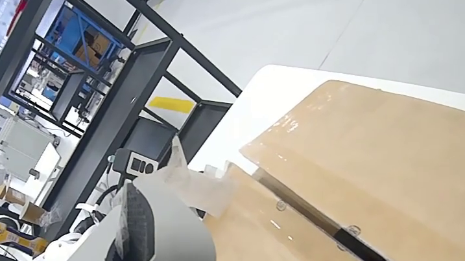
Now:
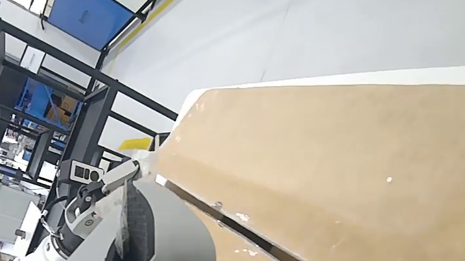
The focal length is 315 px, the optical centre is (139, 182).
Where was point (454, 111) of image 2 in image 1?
out of view
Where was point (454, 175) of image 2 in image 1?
out of view
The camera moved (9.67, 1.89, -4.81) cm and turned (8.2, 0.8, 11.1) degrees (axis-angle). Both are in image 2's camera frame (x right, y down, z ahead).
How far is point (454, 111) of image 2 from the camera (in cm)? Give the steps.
In image 1: out of view, so can't triangulate
Depth by eye ~ 14.6 cm
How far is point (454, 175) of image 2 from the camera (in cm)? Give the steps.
In image 1: out of view, so can't triangulate
Depth by eye ~ 13.9 cm
